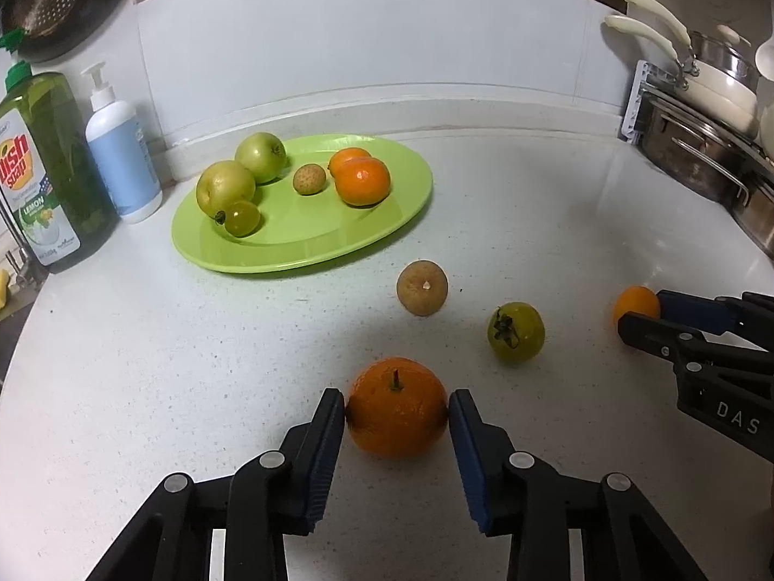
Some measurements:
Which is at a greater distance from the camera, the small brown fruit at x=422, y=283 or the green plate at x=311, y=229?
The green plate is more distant.
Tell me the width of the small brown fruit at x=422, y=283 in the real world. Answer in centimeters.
It measures about 2.7 centimeters.
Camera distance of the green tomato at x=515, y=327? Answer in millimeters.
Around 147 millimeters.
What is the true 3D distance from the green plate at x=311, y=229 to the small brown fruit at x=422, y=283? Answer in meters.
Around 0.107 meters.
